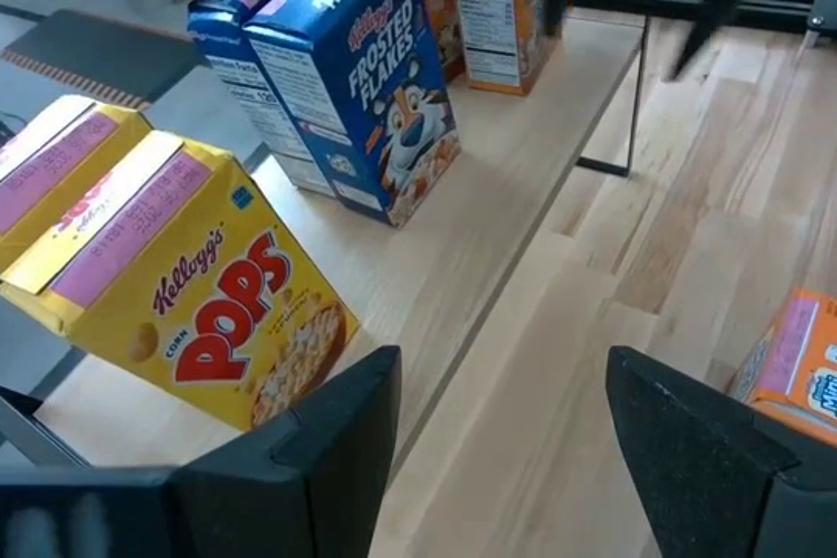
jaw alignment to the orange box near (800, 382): Right: 14 cm; down: 6 cm
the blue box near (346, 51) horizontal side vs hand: Left
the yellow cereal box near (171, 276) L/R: Left
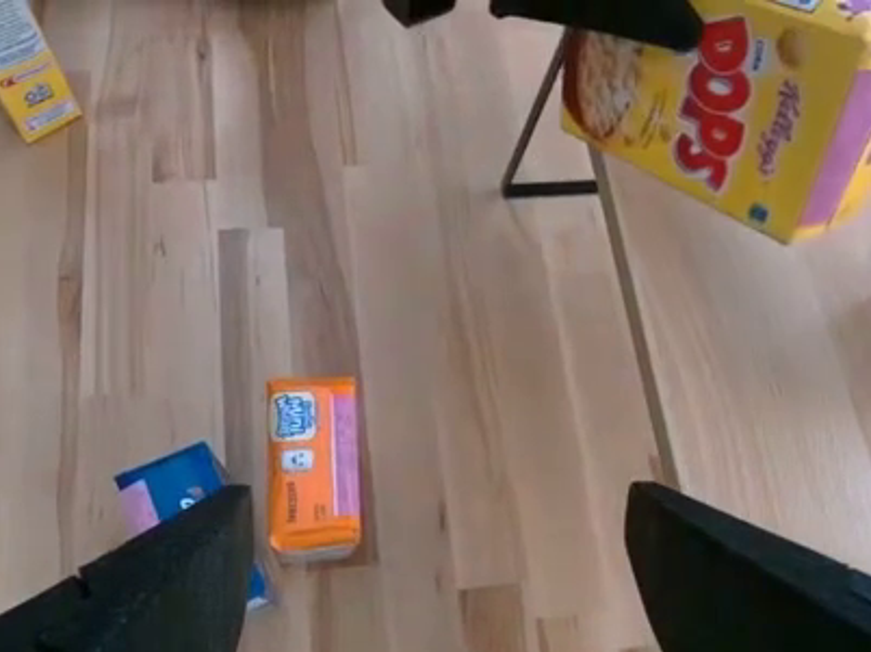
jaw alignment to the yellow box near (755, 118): Right: 12 cm; up: 6 cm
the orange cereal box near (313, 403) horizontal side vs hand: Left
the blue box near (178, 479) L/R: Left
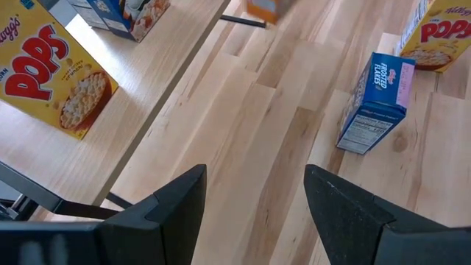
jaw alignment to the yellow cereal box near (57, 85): Left: 16 cm; up: 3 cm
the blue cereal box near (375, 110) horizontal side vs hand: Right
